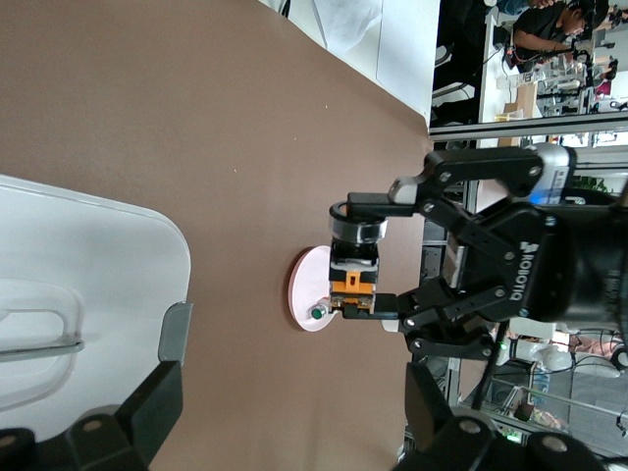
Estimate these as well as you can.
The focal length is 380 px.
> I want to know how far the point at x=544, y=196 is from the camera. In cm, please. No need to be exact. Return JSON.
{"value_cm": 24}
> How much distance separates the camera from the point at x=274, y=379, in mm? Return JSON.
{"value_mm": 745}
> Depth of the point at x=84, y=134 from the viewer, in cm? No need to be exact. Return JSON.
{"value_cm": 44}
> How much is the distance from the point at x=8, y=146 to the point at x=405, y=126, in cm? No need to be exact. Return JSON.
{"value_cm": 96}
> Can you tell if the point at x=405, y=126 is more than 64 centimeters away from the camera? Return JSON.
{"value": true}
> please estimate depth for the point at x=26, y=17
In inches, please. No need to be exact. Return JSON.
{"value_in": 15}
